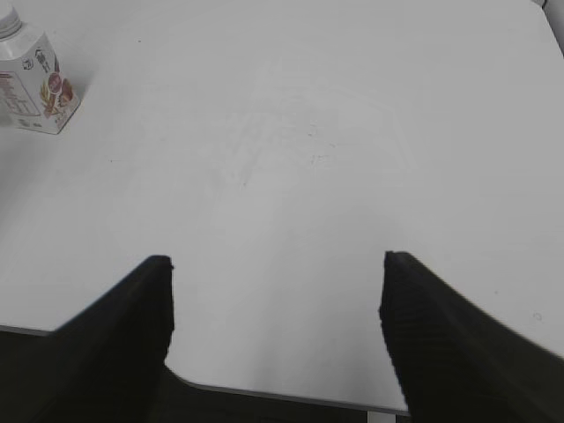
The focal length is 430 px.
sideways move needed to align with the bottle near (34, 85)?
It comes to 0.220 metres to the left.
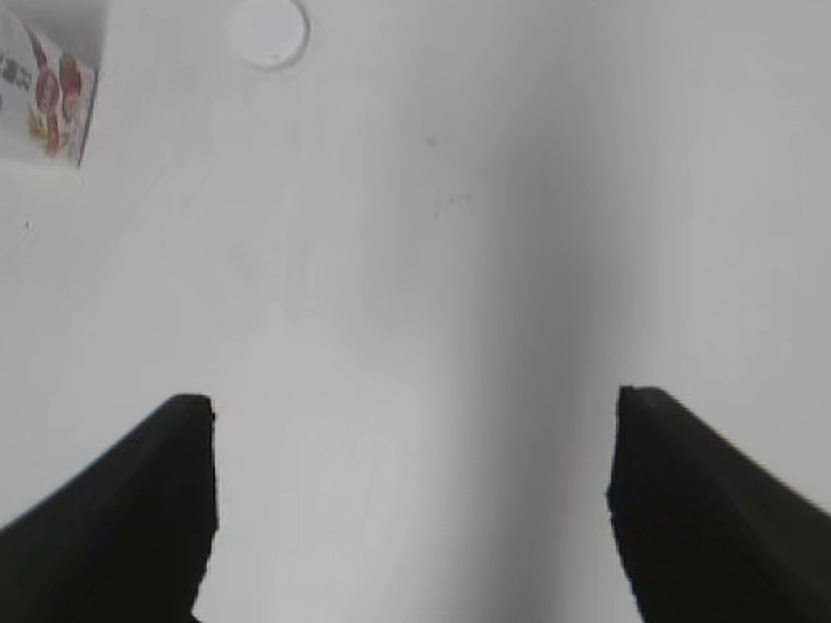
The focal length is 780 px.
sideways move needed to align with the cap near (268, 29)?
It comes to 0.069 metres to the left.
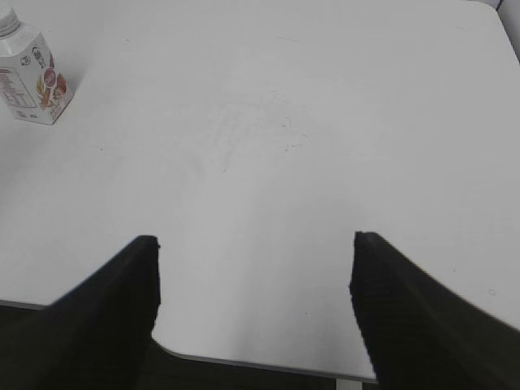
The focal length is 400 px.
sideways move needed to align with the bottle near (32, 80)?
It comes to 0.221 metres to the left.
